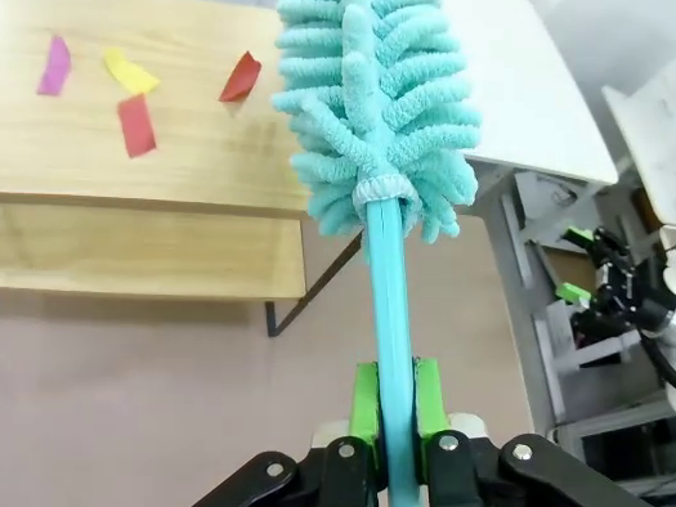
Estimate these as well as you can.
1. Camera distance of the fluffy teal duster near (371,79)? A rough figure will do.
approx. 12 centimeters
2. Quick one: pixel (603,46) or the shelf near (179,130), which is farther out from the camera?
pixel (603,46)
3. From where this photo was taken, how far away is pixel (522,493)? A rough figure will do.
approx. 9 centimeters
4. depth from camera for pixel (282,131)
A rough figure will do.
approx. 31 centimeters
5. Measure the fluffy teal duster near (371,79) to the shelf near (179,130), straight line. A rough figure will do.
approx. 21 centimeters
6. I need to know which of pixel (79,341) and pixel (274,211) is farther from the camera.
pixel (79,341)
